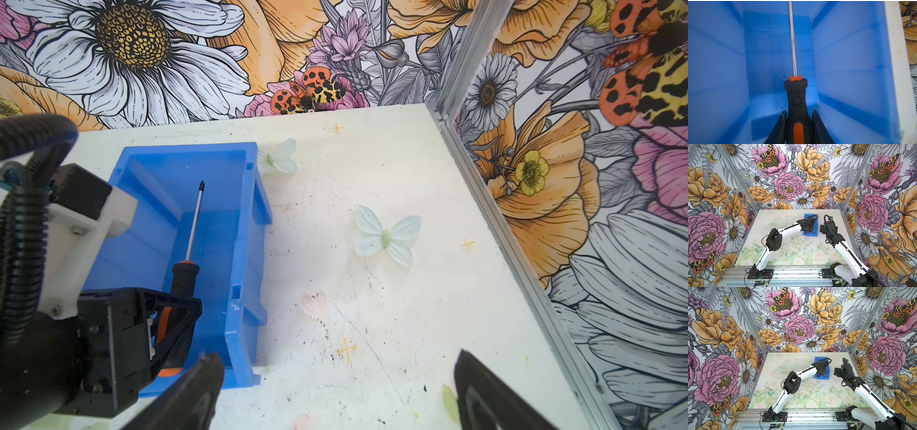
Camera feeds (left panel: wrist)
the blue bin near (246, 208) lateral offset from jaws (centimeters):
9.1 to the left
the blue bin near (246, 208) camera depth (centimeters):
24.7
